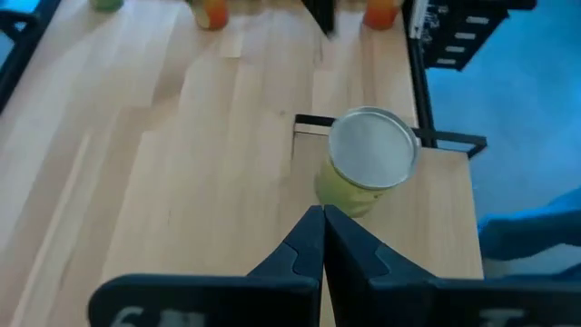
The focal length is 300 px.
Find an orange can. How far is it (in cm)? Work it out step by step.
Pixel: (382, 17)
Edges: (364, 14), (396, 14)
Apparent size = 396 − 364 = 32 px
True size ≈ 6.2 cm
Depth = focal length × true size / apparent size = 300 × 6.2 / 32 = 58.1 cm
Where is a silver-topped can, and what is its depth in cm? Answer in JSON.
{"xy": [369, 163], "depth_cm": 22.3}
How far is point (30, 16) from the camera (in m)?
0.549
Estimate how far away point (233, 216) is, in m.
0.441
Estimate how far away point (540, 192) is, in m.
1.360
